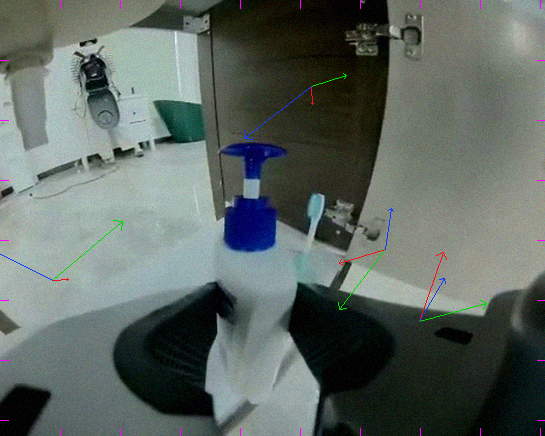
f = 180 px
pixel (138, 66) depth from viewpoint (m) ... 1.656
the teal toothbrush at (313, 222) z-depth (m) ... 0.221
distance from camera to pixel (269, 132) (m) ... 0.342
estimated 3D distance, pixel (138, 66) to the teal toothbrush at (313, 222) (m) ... 3.411
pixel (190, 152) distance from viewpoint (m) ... 1.904
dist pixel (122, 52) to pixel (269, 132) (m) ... 3.249
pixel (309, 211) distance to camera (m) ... 0.222
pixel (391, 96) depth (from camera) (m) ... 0.174
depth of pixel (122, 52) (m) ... 1.351
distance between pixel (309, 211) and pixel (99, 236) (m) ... 0.982
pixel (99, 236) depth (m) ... 0.639
